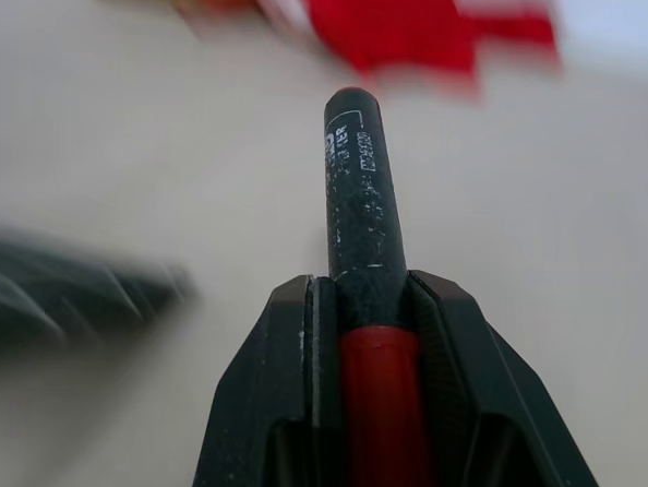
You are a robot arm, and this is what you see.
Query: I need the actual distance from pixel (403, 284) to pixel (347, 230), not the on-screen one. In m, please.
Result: About 0.019 m.
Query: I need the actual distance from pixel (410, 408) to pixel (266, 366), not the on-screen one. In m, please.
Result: About 0.024 m.
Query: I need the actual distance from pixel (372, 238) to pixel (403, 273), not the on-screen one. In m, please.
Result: About 0.010 m.
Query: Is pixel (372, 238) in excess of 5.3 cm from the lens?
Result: Yes.
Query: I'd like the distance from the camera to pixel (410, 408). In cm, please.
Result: About 6.8 cm.
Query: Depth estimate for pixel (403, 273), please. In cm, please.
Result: About 9.1 cm.
